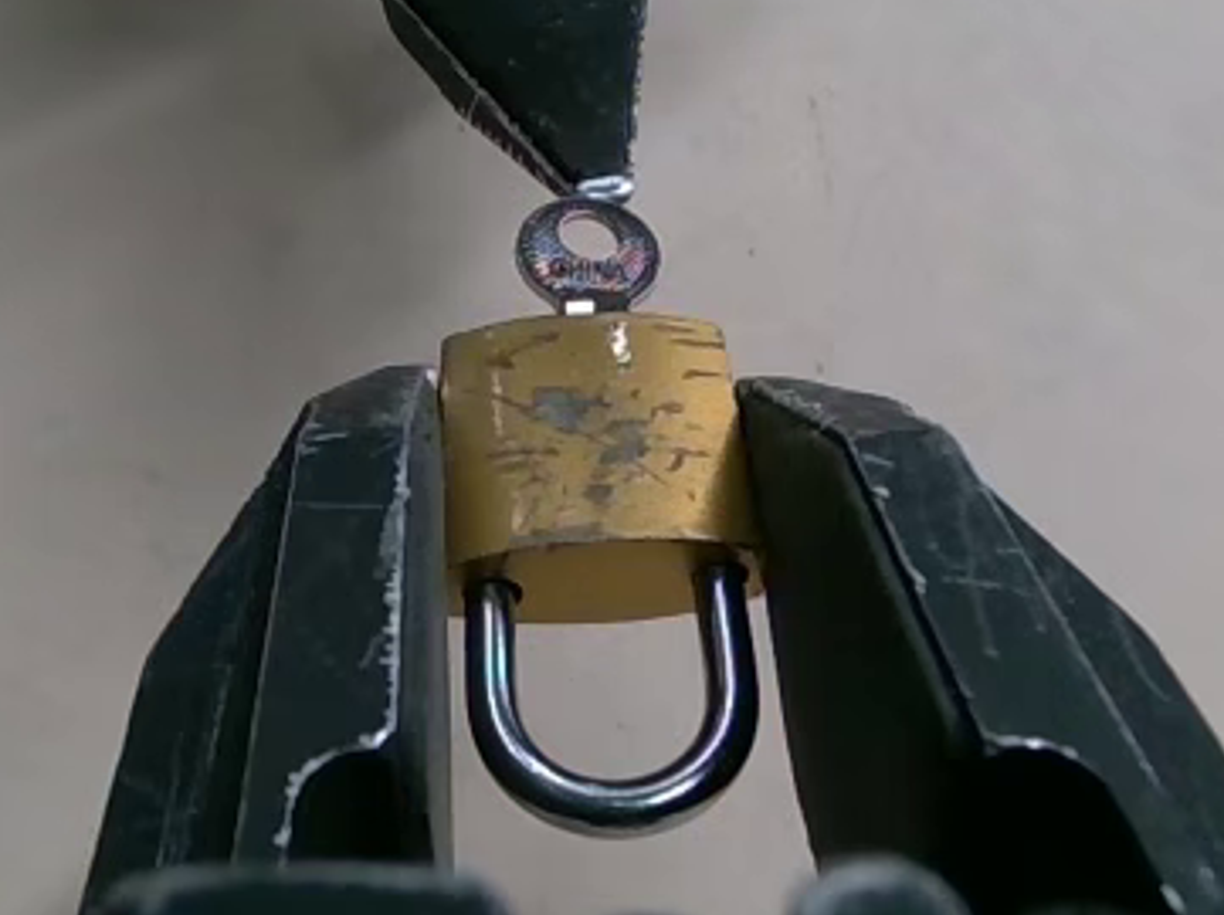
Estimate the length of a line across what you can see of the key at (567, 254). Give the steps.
Physical size ≈ 1.3 cm
Edge pixels: (516, 257), (658, 249)
Size in the image = √((658 − 516)² + (257 − 249)²) = 142 px
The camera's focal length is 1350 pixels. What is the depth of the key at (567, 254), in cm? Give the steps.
Depth = focal length × physical size / size in the image = 1350 × 1.3 / 142 = 12.4 cm
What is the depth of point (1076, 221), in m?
0.281
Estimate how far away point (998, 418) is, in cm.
24.0
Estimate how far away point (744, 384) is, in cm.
10.8
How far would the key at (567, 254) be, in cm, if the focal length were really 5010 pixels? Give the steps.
Depth = focal length × physical size / size in the image = 5010 × 1.3 / 142 = 45.9 cm
